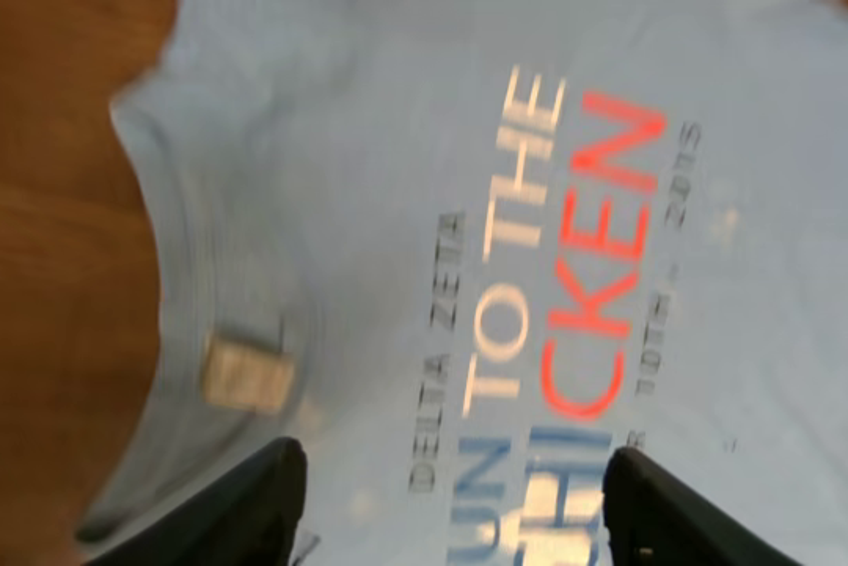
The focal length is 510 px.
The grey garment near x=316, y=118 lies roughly 0.194 meters from the fingertips.
